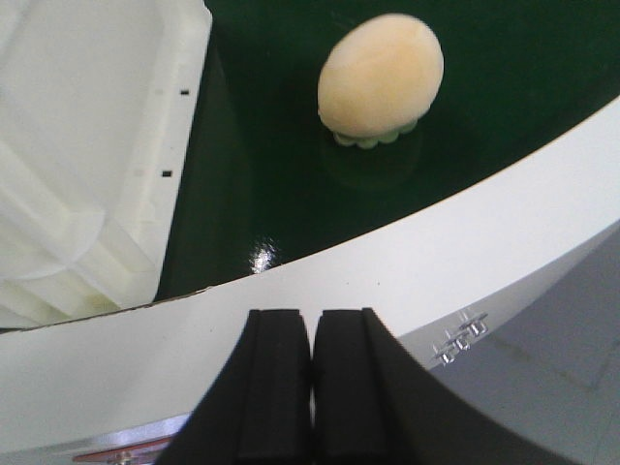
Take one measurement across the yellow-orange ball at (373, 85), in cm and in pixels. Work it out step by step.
Actual size ≈ 9.8 cm
Opposite edges: (323, 124), (436, 38)
Size in pixels = sqrt((436 - 323)^2 + (124 - 38)^2) = 142 px
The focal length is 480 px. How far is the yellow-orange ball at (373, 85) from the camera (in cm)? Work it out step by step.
Depth = focal length * actual size / size in pixels = 480 * 9.8 / 142 = 33.1 cm
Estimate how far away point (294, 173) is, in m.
0.374
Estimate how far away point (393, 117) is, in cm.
33.6
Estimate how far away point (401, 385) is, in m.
0.081
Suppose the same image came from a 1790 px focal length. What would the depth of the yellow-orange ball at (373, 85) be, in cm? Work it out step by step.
Depth = focal length * actual size / size in pixels = 1790 * 9.8 / 142 = 123.5 cm
